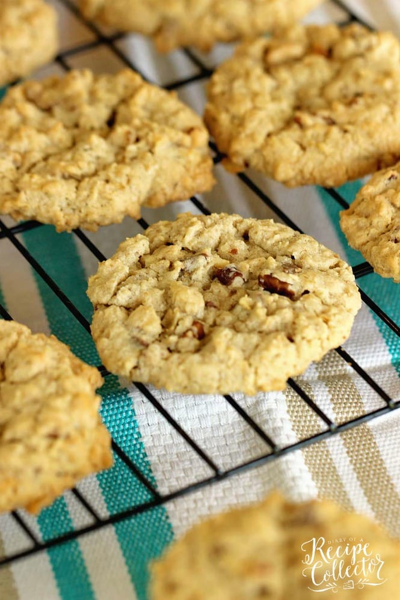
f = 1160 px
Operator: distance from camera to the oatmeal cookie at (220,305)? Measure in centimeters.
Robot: I'd say 32.3 cm.
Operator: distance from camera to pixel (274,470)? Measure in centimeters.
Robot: I'd say 32.2 cm.
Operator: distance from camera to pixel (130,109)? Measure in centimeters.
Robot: I'd say 37.5 cm.
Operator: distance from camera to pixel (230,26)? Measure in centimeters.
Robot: I'd say 42.5 cm.
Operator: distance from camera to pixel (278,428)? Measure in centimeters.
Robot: I'd say 32.9 cm.
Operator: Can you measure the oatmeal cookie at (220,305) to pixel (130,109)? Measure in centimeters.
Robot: Straight line: 8.6 cm.
